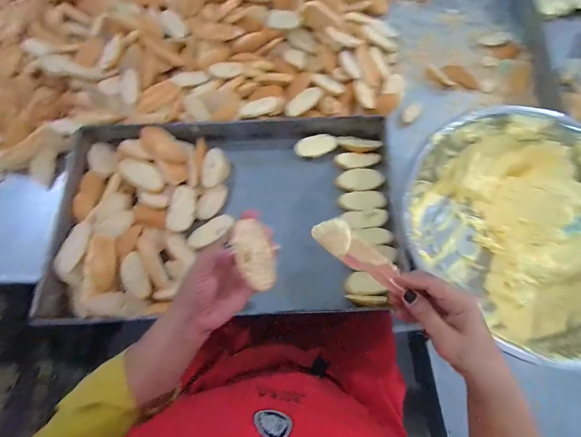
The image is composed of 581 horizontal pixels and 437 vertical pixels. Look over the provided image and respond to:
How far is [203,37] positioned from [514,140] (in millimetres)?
655

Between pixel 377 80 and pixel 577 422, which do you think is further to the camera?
pixel 577 422

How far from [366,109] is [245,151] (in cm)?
27.7

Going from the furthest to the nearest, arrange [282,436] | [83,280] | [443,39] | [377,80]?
[443,39], [377,80], [83,280], [282,436]

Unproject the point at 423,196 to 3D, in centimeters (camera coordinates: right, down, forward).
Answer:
(26.1, -4.2, 56.0)

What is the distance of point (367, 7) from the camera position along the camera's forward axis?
0.746 m

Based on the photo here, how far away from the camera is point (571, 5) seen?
727mm

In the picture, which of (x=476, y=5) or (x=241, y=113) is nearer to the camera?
(x=241, y=113)

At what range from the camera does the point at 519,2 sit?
713mm

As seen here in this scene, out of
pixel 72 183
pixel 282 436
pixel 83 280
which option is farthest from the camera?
pixel 72 183

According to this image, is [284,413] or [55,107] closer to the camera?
[284,413]

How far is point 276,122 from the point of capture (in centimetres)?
58.9

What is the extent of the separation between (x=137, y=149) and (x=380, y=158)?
0.469 meters

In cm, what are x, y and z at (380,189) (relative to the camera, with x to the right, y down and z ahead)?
(17.2, -5.3, 54.9)

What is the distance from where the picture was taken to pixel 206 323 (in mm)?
330

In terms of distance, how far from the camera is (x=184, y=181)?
0.576 meters

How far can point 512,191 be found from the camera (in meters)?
0.521

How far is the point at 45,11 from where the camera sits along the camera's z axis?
0.747 metres

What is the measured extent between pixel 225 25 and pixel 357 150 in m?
0.408

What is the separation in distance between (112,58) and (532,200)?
2.827 feet

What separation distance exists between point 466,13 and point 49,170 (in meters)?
1.046

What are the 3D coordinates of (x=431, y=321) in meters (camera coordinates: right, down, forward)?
(0.137, 0.101, 0.273)

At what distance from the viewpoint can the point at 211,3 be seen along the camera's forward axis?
2.205 feet
